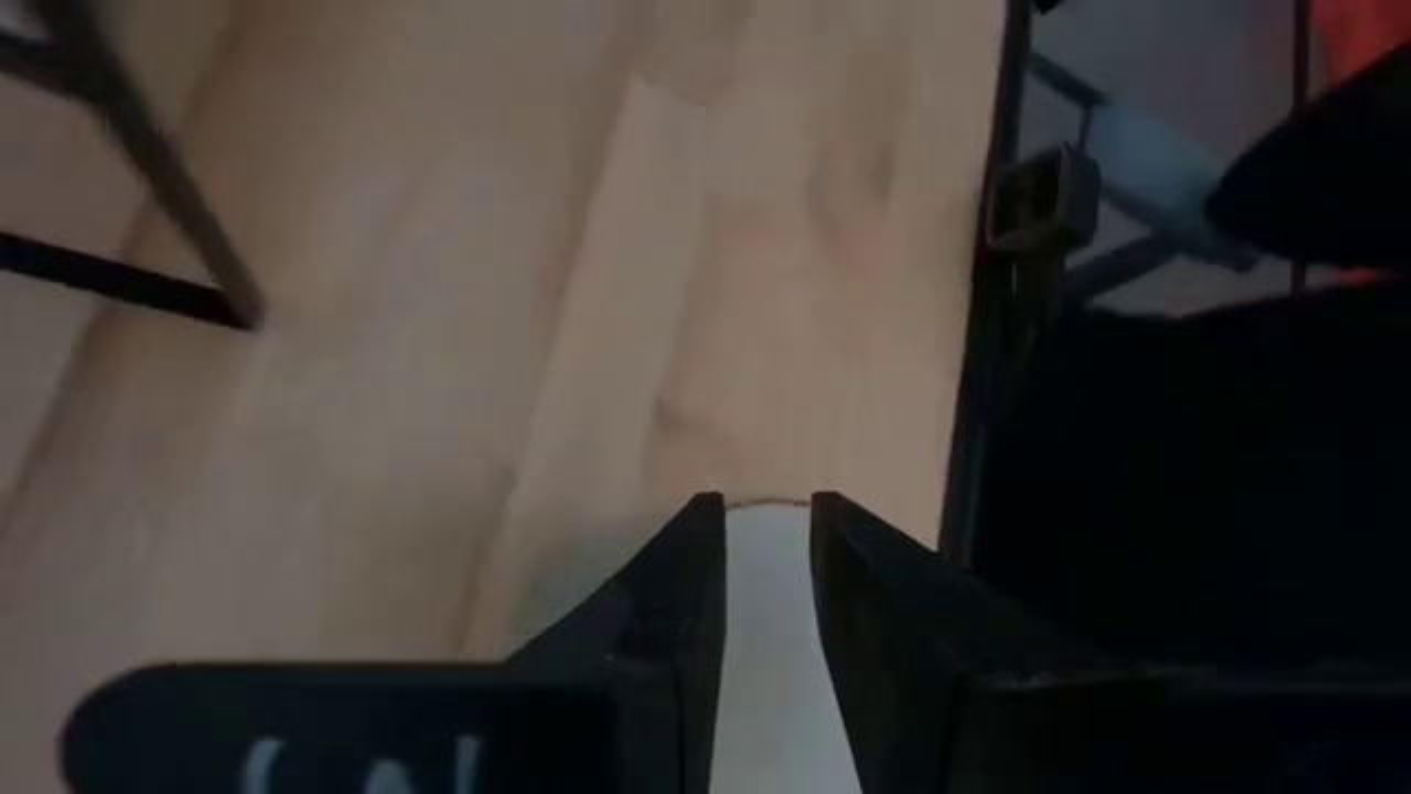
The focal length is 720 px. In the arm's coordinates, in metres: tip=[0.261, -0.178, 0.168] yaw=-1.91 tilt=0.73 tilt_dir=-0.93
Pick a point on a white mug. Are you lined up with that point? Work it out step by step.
White mug: at (763, 596)
Where the gripper would land if it went straight down: (532, 555)
Error right in the picture ≈ 0.026 m
Error up in the picture ≈ -0.012 m
Picture right, in the arm's axes = (cos(yaw), sin(yaw)) = (cos(-1.91), sin(-1.91)) = (-0.333, -0.943)
Picture up, in the arm's axes = (-sin(yaw), cos(yaw)) = (0.943, -0.333)
Move = error right * picture right + error up * picture up = 0.026 * (-0.333, -0.943) + (-0.012) * (0.943, -0.333) = (-0.020, -0.021) m
New position = tip + move = (0.261, -0.178) + (-0.020, -0.021) = (0.241, -0.199) m
Length of the move = sqrt((-0.020)^2 + (-0.021)^2) = 0.029 m
Lined up (within 0.02 m)? 0.029 >= 0.02, so no
